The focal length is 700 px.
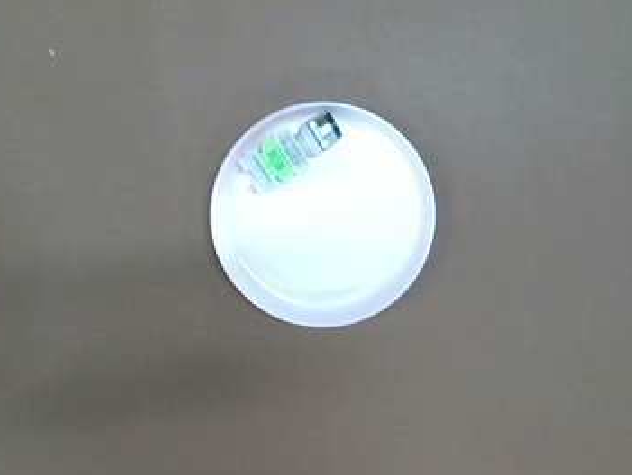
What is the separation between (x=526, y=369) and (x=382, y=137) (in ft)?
0.782

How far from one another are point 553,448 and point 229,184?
0.370m

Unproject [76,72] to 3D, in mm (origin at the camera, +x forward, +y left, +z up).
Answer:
(578, 198, 135)

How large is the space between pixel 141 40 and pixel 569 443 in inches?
19.98

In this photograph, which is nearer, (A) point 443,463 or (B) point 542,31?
(B) point 542,31

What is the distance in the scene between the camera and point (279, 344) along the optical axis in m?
0.604

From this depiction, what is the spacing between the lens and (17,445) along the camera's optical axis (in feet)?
2.001

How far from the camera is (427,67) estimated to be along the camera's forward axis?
22.88 inches

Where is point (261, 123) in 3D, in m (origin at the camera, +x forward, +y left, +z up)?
(0.564, 0.044, 0.091)

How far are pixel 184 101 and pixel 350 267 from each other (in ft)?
0.640

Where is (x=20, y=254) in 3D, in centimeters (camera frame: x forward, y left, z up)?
(59.3, 25.5, -1.5)

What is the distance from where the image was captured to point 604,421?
0.615m

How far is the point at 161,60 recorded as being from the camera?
1.896 ft

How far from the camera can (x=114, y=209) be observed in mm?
590

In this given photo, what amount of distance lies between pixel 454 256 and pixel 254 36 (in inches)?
9.70

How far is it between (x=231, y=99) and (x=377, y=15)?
0.447 ft

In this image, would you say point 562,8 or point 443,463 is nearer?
point 562,8

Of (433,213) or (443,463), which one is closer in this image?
(433,213)

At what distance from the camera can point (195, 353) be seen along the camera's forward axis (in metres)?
0.604

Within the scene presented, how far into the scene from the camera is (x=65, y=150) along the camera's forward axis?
1.917 feet

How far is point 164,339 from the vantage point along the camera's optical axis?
1.975ft
